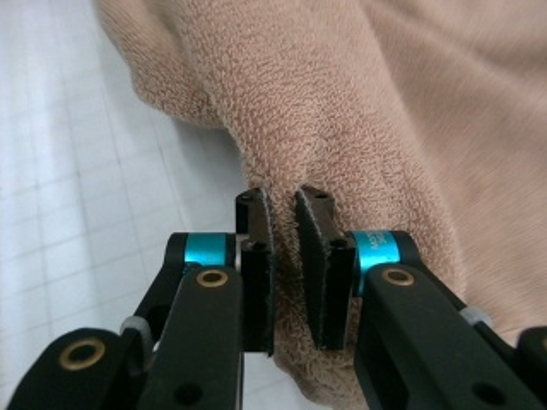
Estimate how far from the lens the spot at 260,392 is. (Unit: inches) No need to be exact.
I'd estimate 6 in.
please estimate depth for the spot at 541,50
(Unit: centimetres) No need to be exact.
It's roughly 25 cm from the lens.
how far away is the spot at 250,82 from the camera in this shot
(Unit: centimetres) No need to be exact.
It's roughly 13 cm from the lens.
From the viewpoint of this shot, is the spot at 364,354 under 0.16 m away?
yep
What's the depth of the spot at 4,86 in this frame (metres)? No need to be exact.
It's 0.24 m away.
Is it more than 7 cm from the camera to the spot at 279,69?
yep
